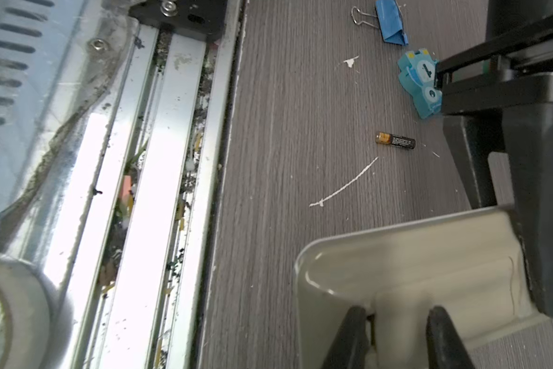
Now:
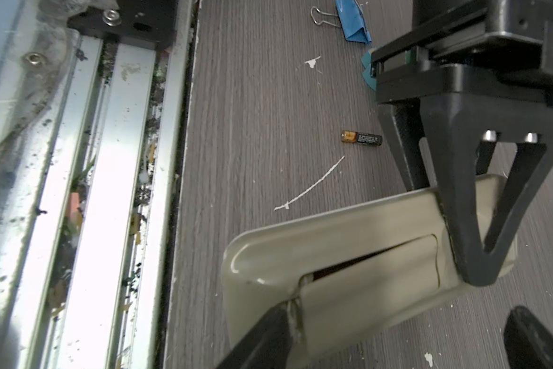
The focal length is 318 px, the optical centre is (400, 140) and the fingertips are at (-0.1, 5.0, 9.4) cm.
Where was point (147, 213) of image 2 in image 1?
[192, 200]
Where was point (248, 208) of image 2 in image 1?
[285, 202]
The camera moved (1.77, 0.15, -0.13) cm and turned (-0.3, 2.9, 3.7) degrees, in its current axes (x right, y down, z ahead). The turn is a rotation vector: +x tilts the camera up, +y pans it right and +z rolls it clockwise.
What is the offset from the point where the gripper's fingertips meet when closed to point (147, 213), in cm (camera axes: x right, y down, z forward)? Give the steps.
In image 1: (192, 200)
Lens distortion: small
With the camera's turn undone = (192, 200) rotated by (0.3, -2.9, -3.7) degrees = (173, 215)
Parallax in x = 173 - 147 = 26 px
Pixels from centre = 173 - 400 = -227 px
Depth = (focal length * move right - pixels from centre * move ahead) / parallax = (318 * 1.77 - (-227) * (-0.13)) / 26 = (562.86 - 29.51) / 26 = 533.35 / 26 = 20.5 cm
Right of the camera: about -16.2 cm
Down from the camera: about 4.3 cm
From the fingertips = (right, down, depth) - fingertips = (-16.2, 4.3, 20.5) - (-0.1, 5.0, 9.4) = (-16.1, -0.7, 11.1) cm
Between the fingers? no
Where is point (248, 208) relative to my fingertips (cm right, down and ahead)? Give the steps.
In image 1: (285, 202)
Lens distortion: small
With the camera's turn undone = (285, 202) rotated by (0.3, -2.9, -3.7) degrees = (271, 209)
Parallax in x = 271 - 248 = 23 px
Pixels from centre = 271 - 400 = -129 px
Depth = (focal length * move right - pixels from centre * move ahead) / parallax = (318 * 1.77 - (-129) * (-0.13)) / 23 = (562.86 - 16.77) / 23 = 546.09 / 23 = 23.7 cm
Right of the camera: about -11.3 cm
Down from the camera: about 4.7 cm
From the fingertips = (right, down, depth) - fingertips = (-11.3, 4.7, 23.7) - (-0.1, 5.0, 9.4) = (-11.2, -0.3, 14.3) cm
Between the fingers? no
